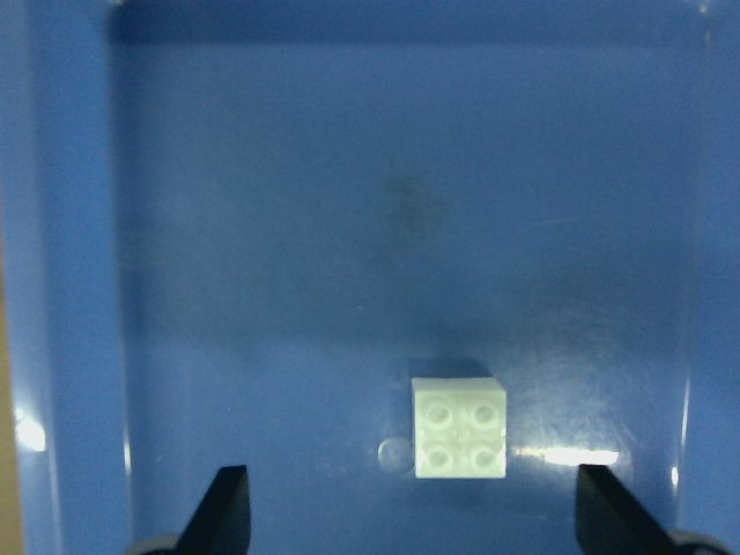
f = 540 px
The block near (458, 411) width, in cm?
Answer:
3.6
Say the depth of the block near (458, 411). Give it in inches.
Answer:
8.5
